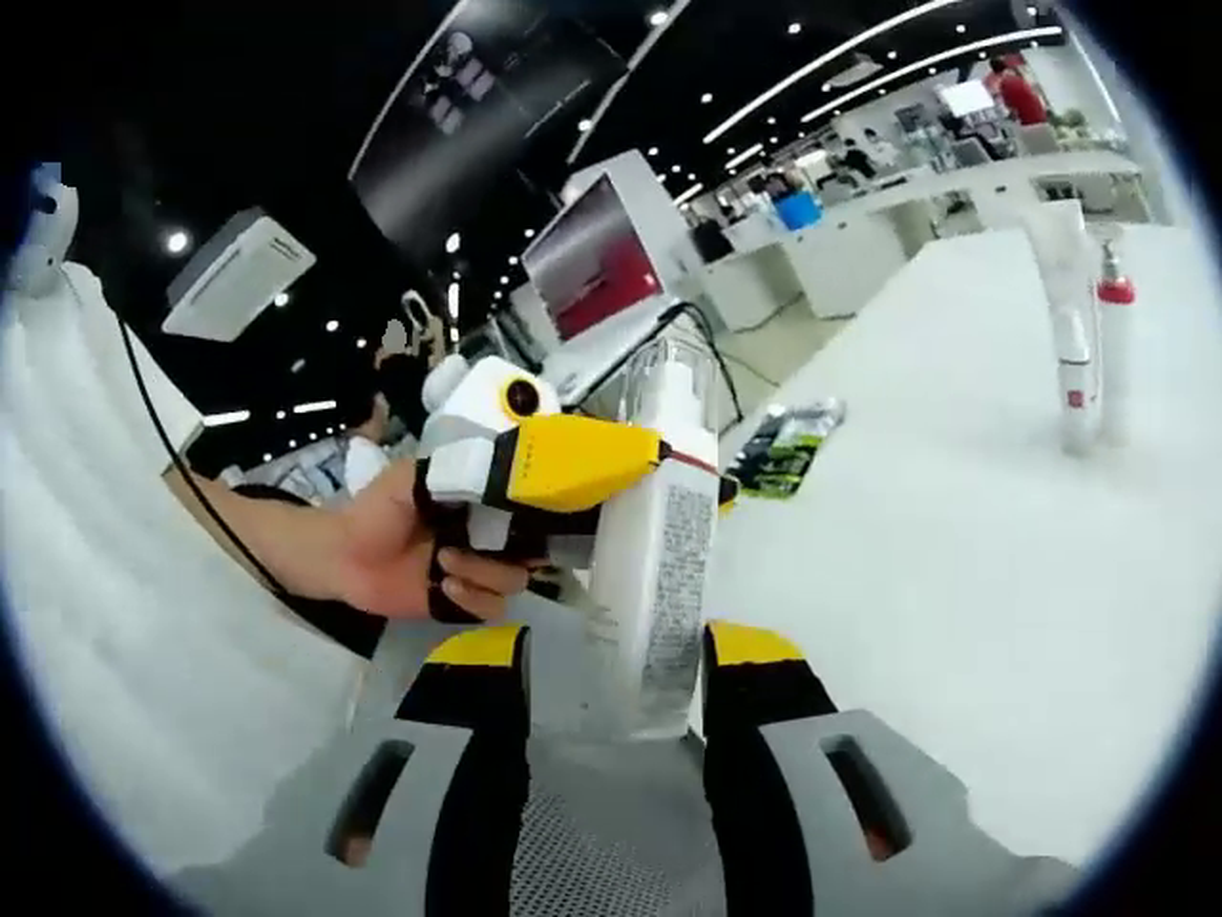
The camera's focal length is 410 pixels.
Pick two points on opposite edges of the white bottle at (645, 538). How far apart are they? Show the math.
Actual size: about 3.0 cm
Edges: (598, 533), (708, 546)
Apparent size = sqrt((708 - 598)^2 + (546 - 533)^2) = 111 px
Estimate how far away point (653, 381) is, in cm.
12.0
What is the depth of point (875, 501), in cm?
28.5
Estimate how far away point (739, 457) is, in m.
0.468
